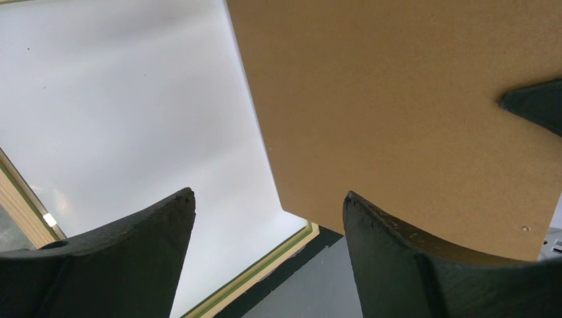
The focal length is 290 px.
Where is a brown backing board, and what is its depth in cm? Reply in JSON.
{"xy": [381, 76], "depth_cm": 23.8}
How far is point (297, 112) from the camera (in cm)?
33.4
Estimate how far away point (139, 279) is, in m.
0.090
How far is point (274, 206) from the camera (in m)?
0.467
